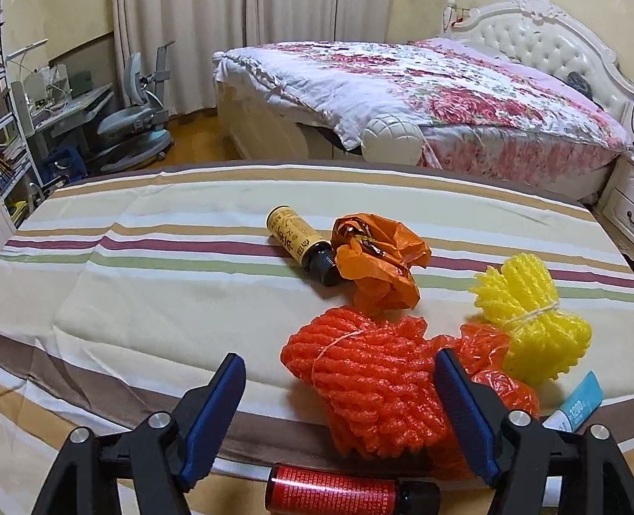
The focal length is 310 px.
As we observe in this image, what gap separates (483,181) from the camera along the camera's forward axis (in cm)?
30.0

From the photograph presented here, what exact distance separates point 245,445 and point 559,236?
12.37 inches

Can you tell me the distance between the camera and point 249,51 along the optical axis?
1.135 meters

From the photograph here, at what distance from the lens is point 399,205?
0.260 meters

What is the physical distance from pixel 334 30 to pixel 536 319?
3005mm

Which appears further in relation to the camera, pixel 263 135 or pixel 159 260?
pixel 263 135

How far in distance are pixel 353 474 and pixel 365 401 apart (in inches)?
1.86

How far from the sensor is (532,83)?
1162mm

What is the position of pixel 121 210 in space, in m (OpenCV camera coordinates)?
(-0.206, -0.053, 0.274)

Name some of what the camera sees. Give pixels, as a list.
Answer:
- red foam net [364,387]

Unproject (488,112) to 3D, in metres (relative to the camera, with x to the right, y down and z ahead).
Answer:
(0.373, -0.332, 0.551)

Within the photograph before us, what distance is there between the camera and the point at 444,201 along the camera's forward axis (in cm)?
26.7

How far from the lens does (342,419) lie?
10.7 centimetres

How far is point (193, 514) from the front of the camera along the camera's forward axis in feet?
0.314

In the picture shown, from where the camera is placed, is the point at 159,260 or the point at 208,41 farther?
the point at 208,41

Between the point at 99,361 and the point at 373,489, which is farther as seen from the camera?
the point at 99,361

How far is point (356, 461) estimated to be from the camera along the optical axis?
4.64 inches

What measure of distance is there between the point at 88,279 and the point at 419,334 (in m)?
0.248
